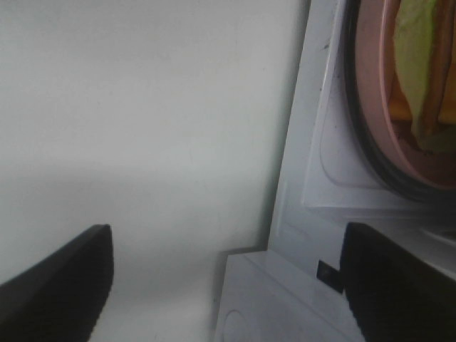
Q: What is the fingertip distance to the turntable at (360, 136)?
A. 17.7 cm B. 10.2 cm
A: A. 17.7 cm
